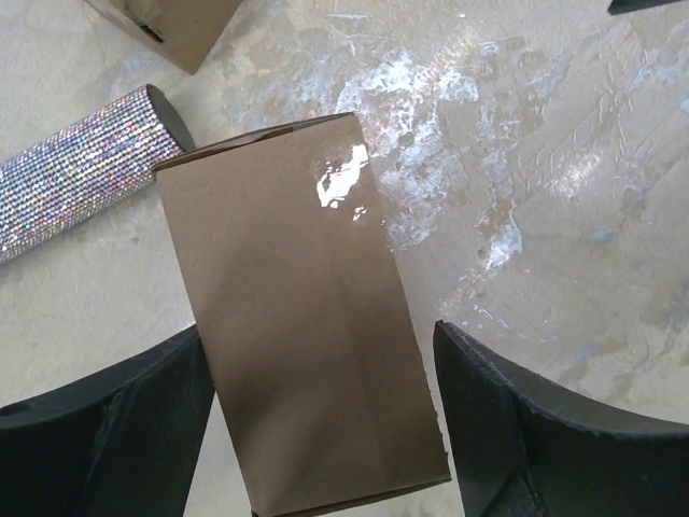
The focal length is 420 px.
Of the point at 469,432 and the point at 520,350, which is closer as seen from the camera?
the point at 469,432

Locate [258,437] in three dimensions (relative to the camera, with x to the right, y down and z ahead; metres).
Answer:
(-0.026, 0.049, 0.117)

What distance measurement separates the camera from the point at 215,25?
206mm

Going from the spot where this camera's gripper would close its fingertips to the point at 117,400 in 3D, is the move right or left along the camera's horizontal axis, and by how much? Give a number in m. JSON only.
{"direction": "left", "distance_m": 0.037}

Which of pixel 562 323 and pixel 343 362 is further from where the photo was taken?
pixel 562 323

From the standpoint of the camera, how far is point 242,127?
217 millimetres

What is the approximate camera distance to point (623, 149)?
209 mm

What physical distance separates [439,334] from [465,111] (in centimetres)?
12.5

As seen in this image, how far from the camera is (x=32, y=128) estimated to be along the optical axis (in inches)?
8.77

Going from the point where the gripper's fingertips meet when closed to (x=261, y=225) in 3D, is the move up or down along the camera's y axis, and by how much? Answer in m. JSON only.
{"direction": "up", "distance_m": 0.034}

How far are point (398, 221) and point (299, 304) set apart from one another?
4.47 inches

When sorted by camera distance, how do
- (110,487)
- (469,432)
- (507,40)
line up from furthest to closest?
(507,40), (469,432), (110,487)

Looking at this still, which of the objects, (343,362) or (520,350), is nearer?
(343,362)

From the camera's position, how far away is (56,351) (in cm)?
23.1

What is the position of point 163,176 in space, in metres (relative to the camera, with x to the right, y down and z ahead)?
(-0.052, -0.024, 0.115)

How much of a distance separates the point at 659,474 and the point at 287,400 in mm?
88

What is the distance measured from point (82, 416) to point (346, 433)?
6.7 centimetres

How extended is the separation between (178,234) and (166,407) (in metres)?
0.05

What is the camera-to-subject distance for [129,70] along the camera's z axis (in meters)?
0.22

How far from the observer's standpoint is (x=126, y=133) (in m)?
0.18

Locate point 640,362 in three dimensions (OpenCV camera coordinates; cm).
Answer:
(15.1, 5.2, 21.7)

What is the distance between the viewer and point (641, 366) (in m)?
0.22

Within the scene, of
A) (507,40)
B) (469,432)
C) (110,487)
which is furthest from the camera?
(507,40)

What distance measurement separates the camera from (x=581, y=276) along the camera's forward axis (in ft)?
0.70

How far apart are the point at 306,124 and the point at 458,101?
125mm

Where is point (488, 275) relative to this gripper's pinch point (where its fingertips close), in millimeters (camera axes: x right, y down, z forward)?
(79, -18, 69)

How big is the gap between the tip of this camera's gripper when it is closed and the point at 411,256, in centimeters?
8.5
